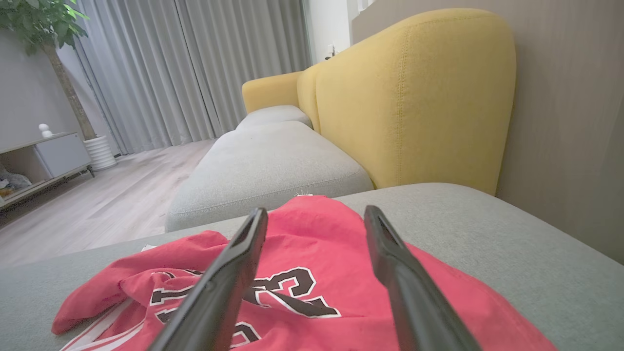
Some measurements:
point (85, 43) z distance from camera: 2.82 meters
farther from lens, point (114, 228) or point (377, 328): point (114, 228)
point (194, 38) depth estimate: 3.00 meters
